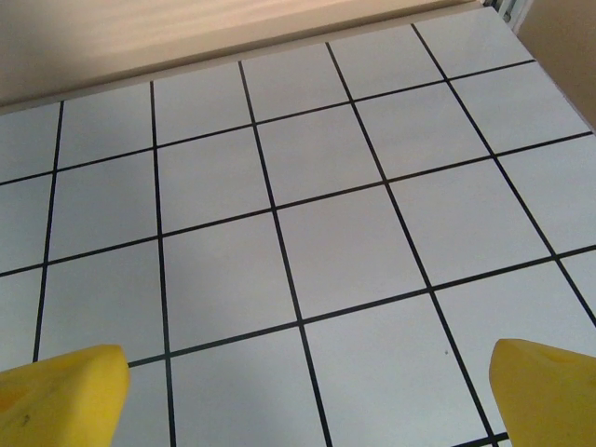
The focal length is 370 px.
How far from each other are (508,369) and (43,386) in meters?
0.10

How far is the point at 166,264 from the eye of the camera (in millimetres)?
301

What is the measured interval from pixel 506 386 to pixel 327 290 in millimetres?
196

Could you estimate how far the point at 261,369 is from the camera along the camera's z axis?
0.26m

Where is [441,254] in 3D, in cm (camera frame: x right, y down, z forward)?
(11.3, 2.1, 28.6)

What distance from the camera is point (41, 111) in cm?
39.6

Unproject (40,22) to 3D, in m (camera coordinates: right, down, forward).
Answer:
(-0.256, -0.204, 0.363)

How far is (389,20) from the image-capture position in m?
0.43

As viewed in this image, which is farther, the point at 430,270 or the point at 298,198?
the point at 298,198

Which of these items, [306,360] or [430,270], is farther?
[430,270]

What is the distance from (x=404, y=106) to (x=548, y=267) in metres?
0.19

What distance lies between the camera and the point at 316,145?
34.5 centimetres

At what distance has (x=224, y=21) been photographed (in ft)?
1.32

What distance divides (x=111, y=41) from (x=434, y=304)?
415mm

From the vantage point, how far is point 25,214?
33.5 cm

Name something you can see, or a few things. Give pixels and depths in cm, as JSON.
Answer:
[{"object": "back wall", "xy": [187, 37], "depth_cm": 40.8}]

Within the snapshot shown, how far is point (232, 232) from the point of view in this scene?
1.016 ft

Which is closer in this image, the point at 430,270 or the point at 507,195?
the point at 430,270
